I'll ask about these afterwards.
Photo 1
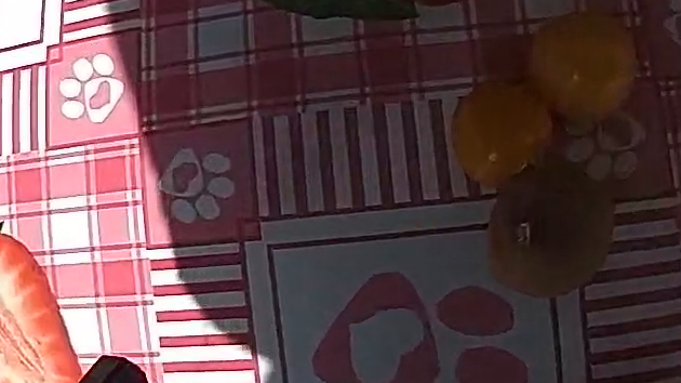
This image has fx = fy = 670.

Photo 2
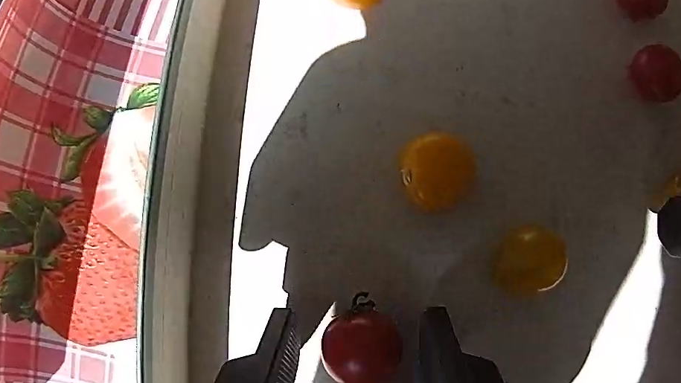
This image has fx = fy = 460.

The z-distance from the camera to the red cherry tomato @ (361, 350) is 4.4 in.
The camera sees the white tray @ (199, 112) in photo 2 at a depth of 5.3 in.
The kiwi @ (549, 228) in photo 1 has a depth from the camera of 5.1 in.
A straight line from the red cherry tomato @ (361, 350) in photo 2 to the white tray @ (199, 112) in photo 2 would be 3.3 in long.
